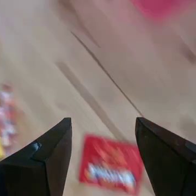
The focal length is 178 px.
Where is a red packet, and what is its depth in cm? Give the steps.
Position in the image: (112, 162)
Edges: (81, 156), (142, 171)
Size in pixels = √((142 − 81)² + (171 − 156)²) = 63 px
Actual size ≈ 8.4 cm
Depth = focal length × actual size / size in pixels = 178 × 8.4 / 63 = 23.7 cm
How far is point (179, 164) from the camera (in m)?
0.07
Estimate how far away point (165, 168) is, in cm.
7.6
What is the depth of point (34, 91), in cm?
25.4
